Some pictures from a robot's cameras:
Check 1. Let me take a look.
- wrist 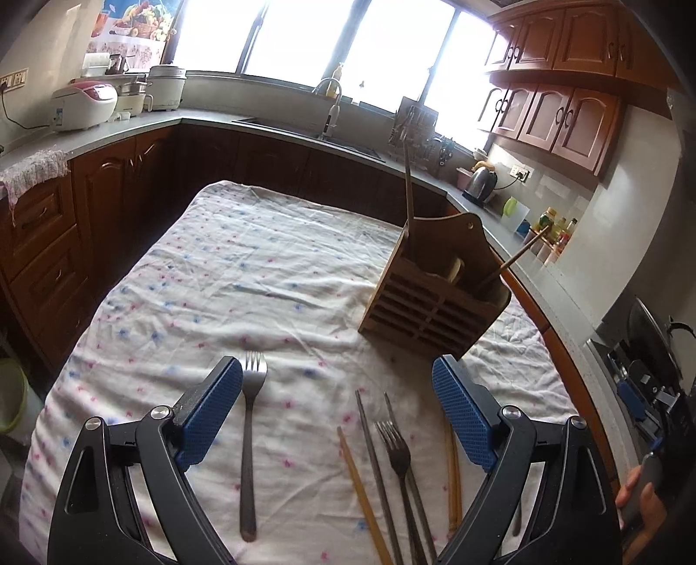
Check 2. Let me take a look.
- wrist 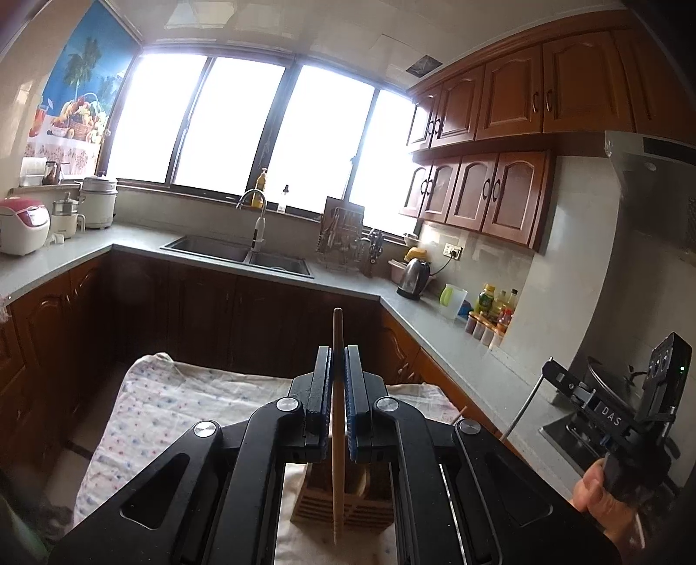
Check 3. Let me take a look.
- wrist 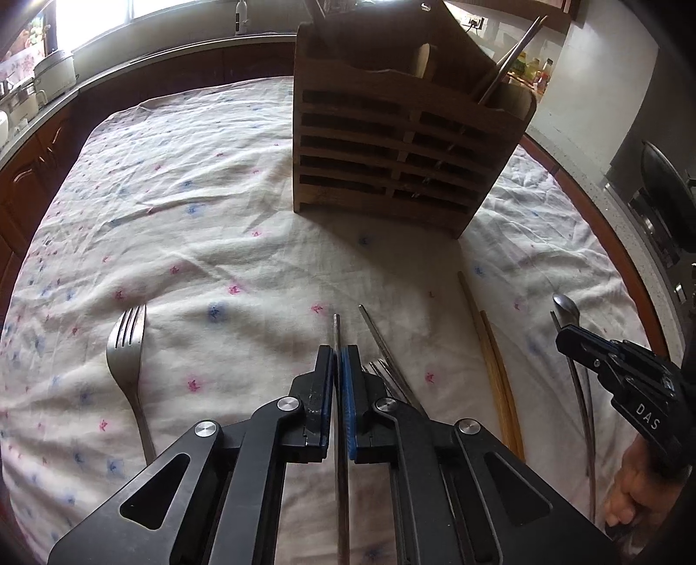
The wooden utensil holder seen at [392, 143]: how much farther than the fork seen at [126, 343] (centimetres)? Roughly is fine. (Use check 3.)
Estimated 3 centimeters.

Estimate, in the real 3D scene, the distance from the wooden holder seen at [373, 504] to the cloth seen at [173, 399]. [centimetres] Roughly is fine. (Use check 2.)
Looks like 41 centimeters.

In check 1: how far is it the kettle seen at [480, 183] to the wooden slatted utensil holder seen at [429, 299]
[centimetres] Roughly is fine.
Approximately 133 centimeters.

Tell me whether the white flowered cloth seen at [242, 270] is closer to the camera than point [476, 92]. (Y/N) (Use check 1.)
Y

